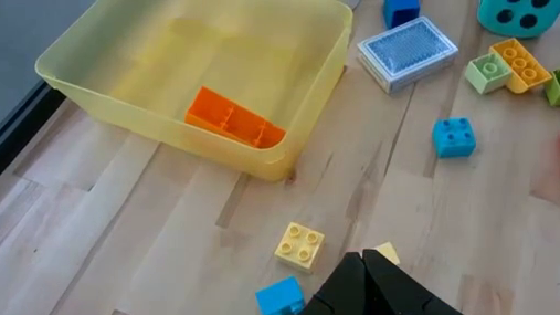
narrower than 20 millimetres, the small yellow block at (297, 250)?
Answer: No.
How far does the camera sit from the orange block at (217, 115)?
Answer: 311 millimetres from the camera.
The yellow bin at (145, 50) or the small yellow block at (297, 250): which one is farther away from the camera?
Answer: I think the yellow bin.
